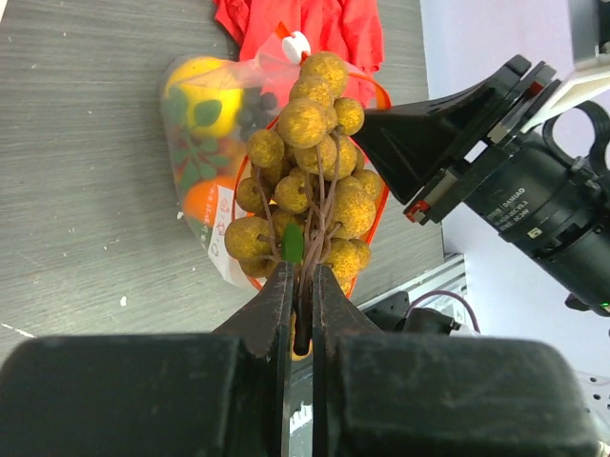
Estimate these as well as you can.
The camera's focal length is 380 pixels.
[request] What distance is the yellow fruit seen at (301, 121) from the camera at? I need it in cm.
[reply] 16.2
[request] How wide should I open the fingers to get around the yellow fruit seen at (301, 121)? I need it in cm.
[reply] 2.1
